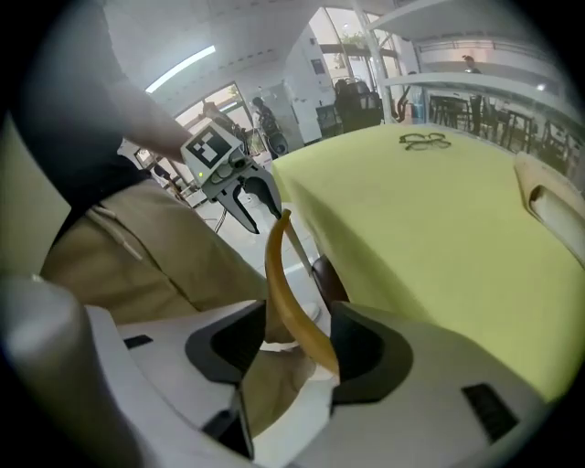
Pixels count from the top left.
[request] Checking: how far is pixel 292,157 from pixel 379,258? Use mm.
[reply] 414
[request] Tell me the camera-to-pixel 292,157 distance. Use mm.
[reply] 412
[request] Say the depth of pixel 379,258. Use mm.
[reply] 108
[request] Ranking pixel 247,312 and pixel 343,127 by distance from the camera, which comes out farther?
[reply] pixel 343,127
